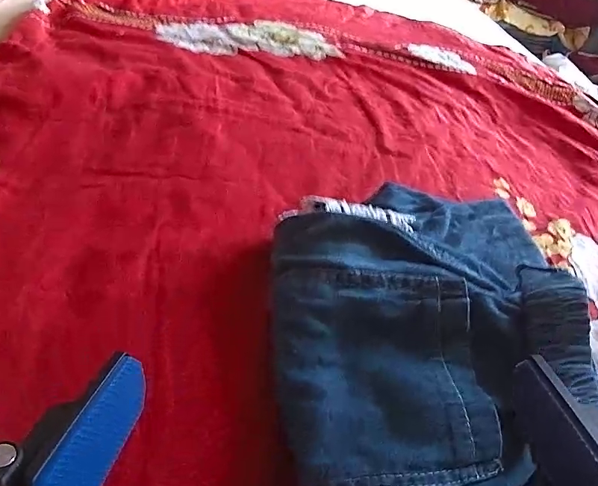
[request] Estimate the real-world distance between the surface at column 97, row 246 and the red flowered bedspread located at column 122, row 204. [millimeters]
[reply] Straight-line distance, the surface at column 97, row 246 to the red flowered bedspread located at column 122, row 204: 35 millimeters.
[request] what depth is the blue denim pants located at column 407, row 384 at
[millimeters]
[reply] The camera's distance to the blue denim pants located at column 407, row 384 comes out to 177 millimeters.
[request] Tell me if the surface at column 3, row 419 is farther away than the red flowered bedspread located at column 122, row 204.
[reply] No.
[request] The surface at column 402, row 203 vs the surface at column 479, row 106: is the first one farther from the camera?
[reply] No.
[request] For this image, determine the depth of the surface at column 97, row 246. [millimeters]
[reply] The surface at column 97, row 246 lies at roughly 228 millimeters from the camera.
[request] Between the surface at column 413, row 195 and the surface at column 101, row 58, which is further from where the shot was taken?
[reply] Between the surface at column 101, row 58 and the surface at column 413, row 195, the greater distance from the camera belongs to the surface at column 101, row 58.
